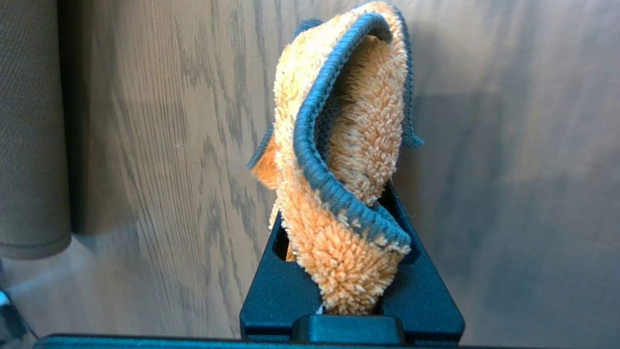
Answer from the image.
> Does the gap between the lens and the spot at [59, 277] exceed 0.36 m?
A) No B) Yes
B
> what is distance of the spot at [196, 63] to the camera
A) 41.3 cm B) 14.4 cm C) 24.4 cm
C
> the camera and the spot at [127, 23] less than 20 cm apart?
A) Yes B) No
B
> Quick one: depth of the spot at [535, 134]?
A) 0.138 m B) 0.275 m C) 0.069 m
A
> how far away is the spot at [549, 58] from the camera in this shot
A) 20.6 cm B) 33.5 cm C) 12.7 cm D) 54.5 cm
C
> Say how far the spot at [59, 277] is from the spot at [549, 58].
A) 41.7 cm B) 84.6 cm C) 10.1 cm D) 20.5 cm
B
